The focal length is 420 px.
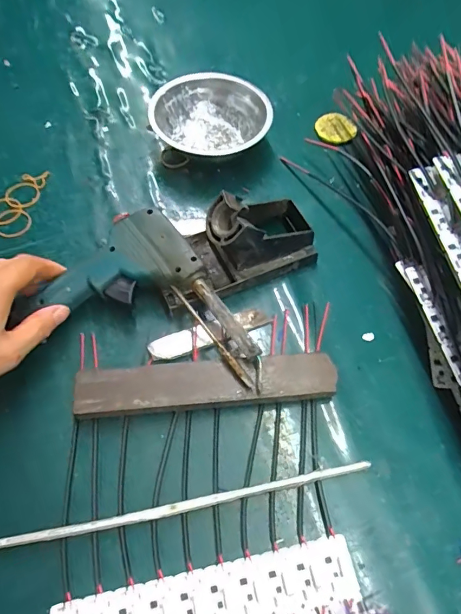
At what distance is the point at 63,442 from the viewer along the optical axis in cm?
32.0

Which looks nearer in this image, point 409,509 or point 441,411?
point 409,509

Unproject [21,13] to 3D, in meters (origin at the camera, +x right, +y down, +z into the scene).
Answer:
(-0.261, -0.365, 0.546)

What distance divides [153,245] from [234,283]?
7.7 centimetres

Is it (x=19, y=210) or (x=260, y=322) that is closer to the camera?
(x=260, y=322)

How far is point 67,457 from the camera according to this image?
0.314 metres

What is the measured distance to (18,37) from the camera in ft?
1.836

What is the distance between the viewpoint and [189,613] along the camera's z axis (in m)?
0.265

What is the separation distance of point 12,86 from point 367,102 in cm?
45.3

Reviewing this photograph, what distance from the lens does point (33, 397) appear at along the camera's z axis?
1.102 feet

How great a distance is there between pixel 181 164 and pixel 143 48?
0.696ft

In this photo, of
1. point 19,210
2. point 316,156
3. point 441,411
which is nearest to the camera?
point 441,411

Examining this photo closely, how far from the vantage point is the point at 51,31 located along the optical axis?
0.591m

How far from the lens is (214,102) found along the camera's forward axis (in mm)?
495

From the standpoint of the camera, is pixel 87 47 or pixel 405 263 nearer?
pixel 405 263

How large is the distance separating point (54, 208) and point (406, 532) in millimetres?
414

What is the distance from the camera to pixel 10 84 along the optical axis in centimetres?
56.8

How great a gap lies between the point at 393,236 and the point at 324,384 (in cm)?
16.9

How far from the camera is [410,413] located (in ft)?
1.095

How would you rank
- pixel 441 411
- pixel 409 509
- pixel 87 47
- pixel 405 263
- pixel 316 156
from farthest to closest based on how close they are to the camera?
pixel 87 47, pixel 316 156, pixel 405 263, pixel 441 411, pixel 409 509

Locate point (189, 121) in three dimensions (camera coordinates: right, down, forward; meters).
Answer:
(-0.046, -0.212, 0.495)

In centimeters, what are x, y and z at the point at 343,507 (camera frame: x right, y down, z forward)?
(8.2, 14.5, 30.0)

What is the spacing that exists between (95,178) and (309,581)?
0.411 meters
